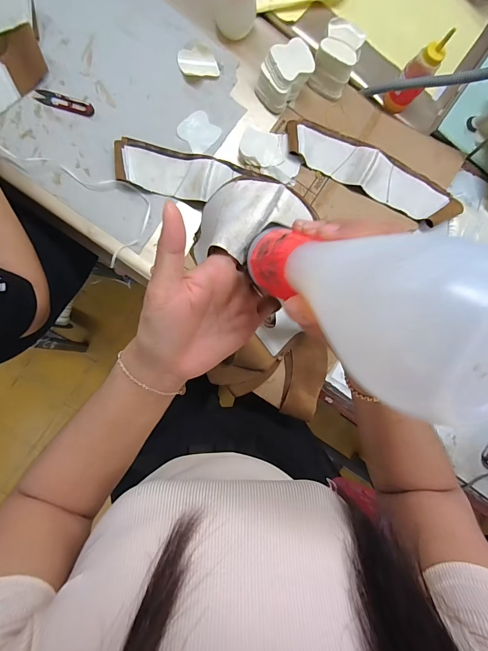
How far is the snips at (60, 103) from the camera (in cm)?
57.5
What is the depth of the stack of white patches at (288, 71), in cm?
58.5
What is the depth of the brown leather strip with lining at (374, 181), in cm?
60.9
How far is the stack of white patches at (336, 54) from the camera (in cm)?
58.7
